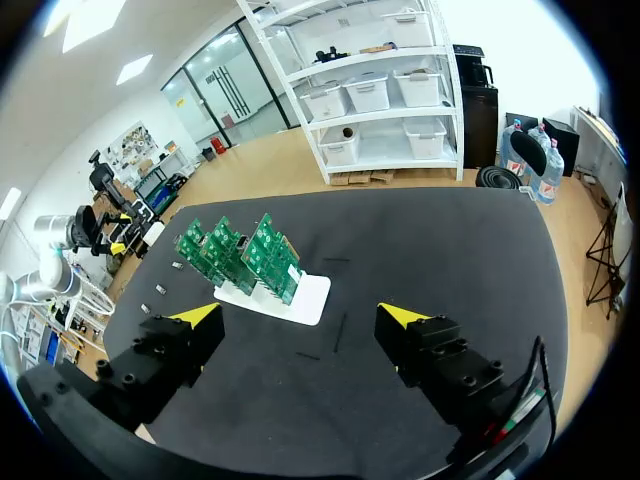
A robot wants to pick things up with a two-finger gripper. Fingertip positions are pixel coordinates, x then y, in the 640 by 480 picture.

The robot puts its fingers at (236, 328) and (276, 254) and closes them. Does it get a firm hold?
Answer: No

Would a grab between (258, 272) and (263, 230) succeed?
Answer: No

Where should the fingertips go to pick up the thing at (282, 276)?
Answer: [[251, 283], [272, 221]]

